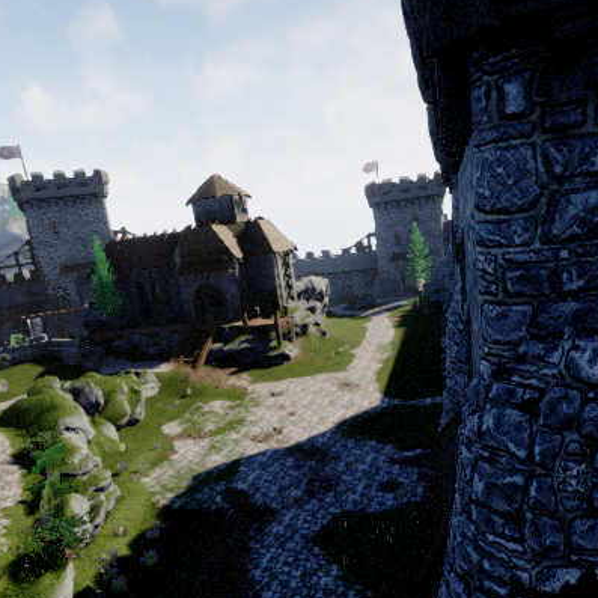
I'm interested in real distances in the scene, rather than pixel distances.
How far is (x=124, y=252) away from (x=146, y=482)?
34.4m

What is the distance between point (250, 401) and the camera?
3497cm

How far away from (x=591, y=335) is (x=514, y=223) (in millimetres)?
1683

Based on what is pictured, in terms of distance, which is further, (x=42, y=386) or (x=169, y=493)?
(x=42, y=386)

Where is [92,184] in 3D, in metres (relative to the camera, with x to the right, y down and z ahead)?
(-27.57, -14.70, 67.00)

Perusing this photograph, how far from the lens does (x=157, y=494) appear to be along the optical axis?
22814 millimetres

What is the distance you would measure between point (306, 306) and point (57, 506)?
34977 millimetres

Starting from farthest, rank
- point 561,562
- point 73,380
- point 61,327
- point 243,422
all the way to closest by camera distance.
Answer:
point 61,327
point 73,380
point 243,422
point 561,562

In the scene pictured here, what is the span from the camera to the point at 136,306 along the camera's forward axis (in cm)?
5321

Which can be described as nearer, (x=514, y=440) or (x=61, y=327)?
(x=514, y=440)

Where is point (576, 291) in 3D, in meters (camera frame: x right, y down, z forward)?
(3.39, -0.05, 5.97)

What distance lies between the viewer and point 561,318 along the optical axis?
606 centimetres

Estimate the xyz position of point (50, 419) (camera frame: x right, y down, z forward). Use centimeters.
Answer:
(-1419, 699, 2675)

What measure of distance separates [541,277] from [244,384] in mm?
34484

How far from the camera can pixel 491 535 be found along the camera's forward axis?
6.21 m

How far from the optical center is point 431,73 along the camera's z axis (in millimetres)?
8418

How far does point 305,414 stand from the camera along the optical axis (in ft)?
102

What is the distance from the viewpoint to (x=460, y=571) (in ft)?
22.7

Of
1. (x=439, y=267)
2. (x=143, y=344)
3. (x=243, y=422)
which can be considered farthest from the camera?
(x=439, y=267)

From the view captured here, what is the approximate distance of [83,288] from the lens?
74.6 metres

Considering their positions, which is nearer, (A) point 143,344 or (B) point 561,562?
(B) point 561,562

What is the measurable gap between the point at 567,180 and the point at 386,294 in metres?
72.2

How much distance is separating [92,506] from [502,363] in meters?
19.0
